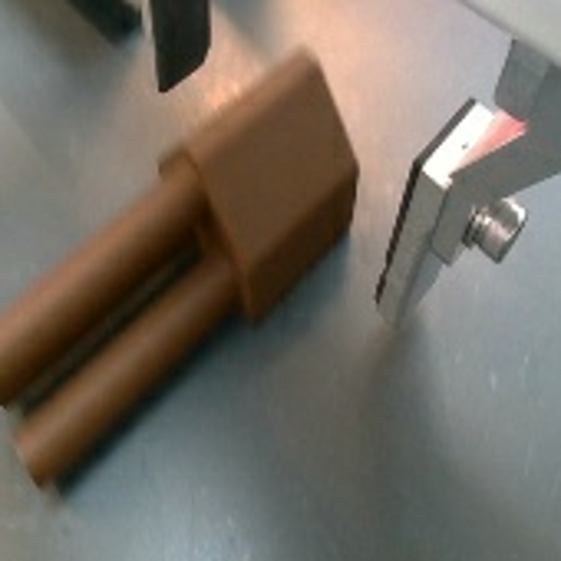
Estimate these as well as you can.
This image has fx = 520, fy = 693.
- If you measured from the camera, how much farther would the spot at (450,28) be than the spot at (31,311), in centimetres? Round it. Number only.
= 9
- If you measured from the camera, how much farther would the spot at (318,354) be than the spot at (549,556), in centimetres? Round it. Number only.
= 2
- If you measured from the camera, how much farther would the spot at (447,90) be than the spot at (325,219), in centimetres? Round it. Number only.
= 4
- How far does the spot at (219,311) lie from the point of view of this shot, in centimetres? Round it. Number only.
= 13
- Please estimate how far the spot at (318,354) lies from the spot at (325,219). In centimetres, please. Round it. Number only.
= 3
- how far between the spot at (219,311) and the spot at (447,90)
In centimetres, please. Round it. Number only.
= 11
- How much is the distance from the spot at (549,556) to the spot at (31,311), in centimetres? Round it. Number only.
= 12
